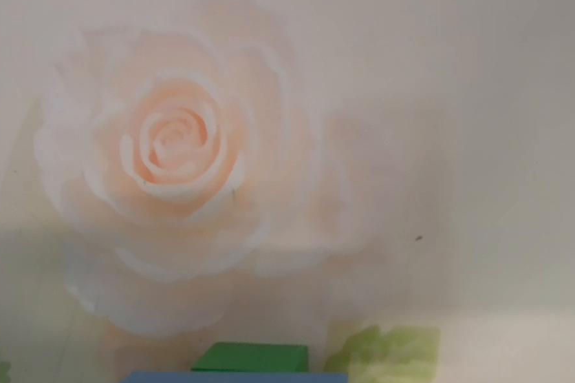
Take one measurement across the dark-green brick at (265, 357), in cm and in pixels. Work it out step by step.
Actual size ≈ 3.6 cm
Edge pixels: (200, 356), (308, 358)
Size in the image = √((308 - 200)² + (358 - 356)²) = 108 px
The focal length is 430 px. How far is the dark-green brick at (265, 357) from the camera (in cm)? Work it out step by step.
Distance = focal length · actual size / size in the image = 430 · 3.6 / 108 = 14.3 cm
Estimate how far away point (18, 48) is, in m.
0.143
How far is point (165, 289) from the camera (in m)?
0.150
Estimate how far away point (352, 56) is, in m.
0.129
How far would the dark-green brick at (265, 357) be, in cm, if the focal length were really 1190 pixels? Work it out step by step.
Distance = focal length · actual size / size in the image = 1190 · 3.6 / 108 = 39.7 cm
